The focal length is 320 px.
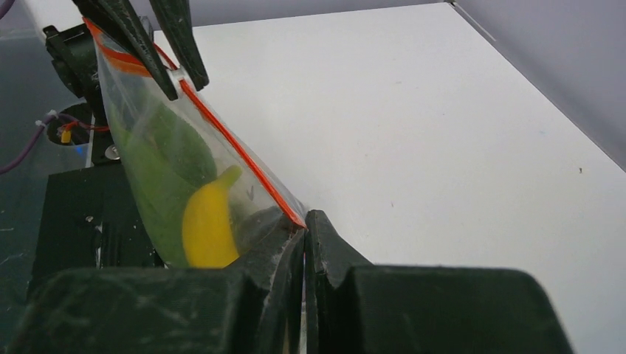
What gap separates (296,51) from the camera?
2.102 feet

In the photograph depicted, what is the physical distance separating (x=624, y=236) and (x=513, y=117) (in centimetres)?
23.8

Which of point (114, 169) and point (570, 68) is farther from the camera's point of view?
point (570, 68)

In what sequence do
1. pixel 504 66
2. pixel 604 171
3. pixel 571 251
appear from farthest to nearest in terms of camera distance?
pixel 504 66 → pixel 604 171 → pixel 571 251

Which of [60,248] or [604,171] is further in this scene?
[604,171]

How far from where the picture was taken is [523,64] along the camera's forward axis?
666mm

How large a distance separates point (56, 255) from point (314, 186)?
1.070 feet

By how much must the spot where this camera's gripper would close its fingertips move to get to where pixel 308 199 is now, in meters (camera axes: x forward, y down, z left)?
(0.292, 0.015, 0.001)

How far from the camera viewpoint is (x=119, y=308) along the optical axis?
31 mm

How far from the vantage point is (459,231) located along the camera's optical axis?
425 mm

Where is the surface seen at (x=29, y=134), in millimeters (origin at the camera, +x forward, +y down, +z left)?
(475, -62, 424)

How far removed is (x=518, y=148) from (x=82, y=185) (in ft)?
2.171

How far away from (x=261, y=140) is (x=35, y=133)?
0.341 meters

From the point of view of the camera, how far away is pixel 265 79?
0.584 meters

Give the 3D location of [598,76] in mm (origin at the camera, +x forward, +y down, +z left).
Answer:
(559, -176, -510)

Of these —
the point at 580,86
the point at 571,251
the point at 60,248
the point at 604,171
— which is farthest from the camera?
the point at 580,86

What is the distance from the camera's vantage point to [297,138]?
50.5 cm

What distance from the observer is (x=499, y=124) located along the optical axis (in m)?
0.551

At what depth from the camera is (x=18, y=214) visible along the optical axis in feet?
1.311

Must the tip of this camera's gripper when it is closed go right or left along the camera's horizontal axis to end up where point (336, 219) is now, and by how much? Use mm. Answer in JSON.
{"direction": "right", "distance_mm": 38}

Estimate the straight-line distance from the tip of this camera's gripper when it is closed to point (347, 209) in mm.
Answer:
291

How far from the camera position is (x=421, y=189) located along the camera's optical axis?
0.462m

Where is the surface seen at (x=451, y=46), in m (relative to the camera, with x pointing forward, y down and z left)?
(0.684, -0.279, -0.305)

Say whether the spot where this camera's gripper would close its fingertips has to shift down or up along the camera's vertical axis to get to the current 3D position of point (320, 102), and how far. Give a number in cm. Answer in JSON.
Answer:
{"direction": "up", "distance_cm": 14.7}

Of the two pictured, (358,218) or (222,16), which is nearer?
(358,218)

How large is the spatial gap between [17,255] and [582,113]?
35.19 inches

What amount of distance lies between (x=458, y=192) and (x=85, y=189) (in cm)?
51.9
